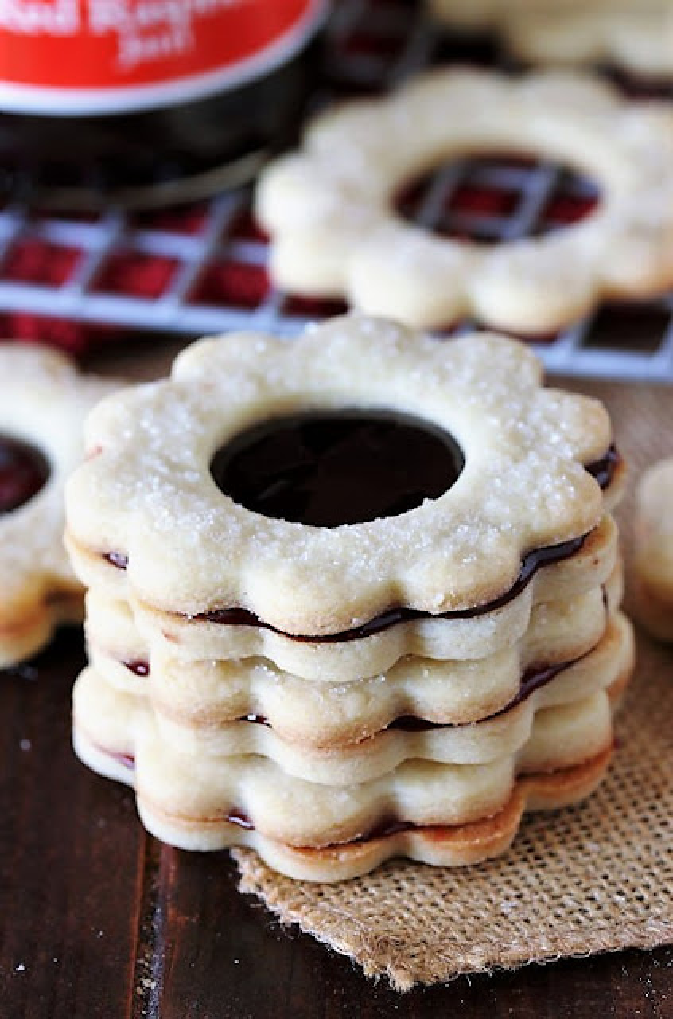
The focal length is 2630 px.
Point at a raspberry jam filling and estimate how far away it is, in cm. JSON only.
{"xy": [338, 467], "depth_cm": 30.7}
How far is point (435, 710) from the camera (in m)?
0.30
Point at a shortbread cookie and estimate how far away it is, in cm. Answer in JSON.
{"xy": [360, 753], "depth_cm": 29.7}
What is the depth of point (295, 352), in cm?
32.3
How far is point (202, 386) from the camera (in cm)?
31.8
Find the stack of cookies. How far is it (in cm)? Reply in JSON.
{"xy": [349, 597], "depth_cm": 28.6}
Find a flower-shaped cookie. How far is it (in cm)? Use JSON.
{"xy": [315, 535], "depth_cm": 29.4}
